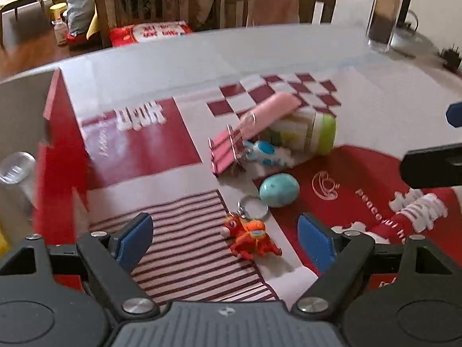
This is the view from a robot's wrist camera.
In photo terms, if a rope tied to the red cardboard box at x=60, y=136 is pulled rightwards, does the red cardboard box at x=60, y=136 move toward the centre or away from the centre?
toward the centre
If the frame stays fixed, which way must the picture move to put the red-and-white patterned cloth at x=150, y=140 in the centre, left or right?
right
